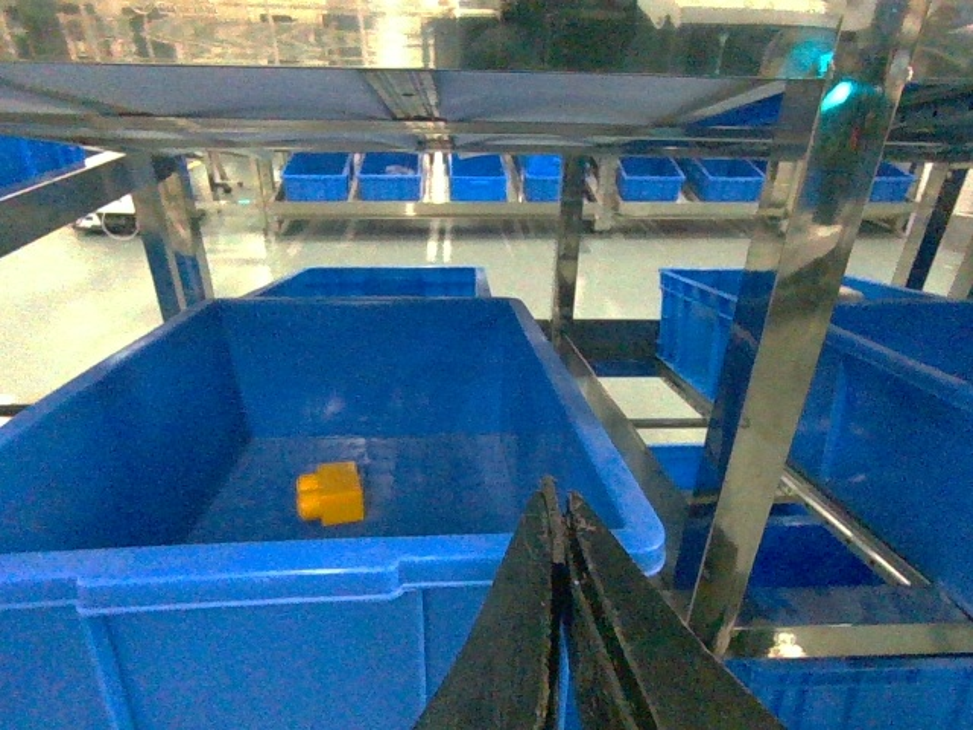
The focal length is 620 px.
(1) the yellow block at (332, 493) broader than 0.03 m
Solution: Yes
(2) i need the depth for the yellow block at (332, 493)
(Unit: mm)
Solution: 557 mm
